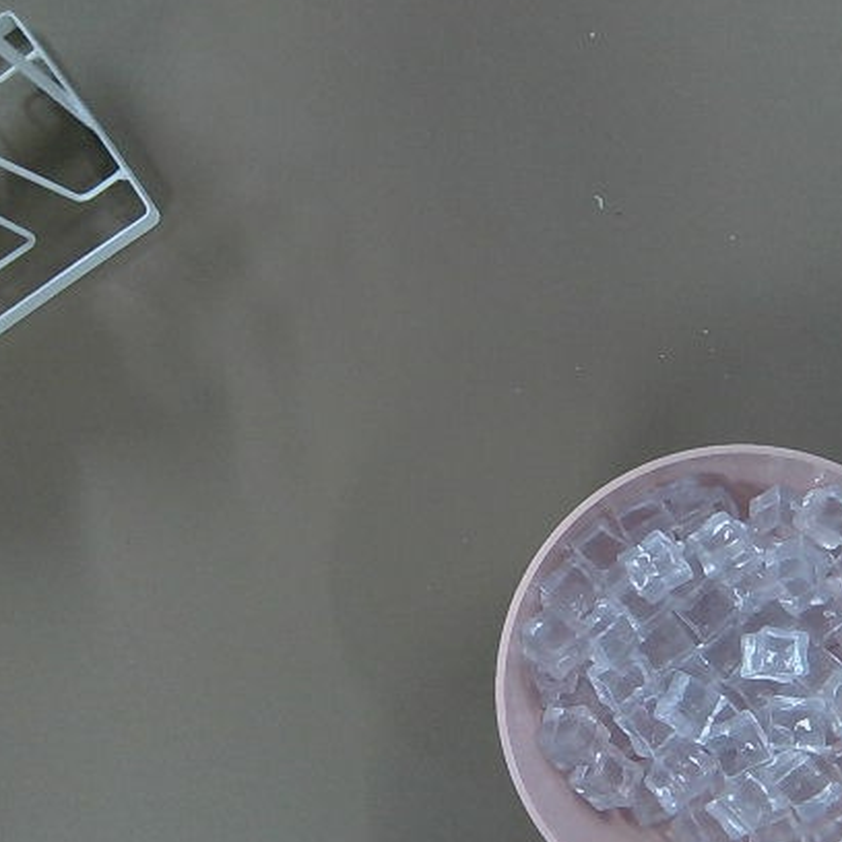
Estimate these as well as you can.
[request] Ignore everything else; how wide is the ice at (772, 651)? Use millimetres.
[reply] 28 mm.
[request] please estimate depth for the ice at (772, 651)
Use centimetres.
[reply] 41.8 cm.
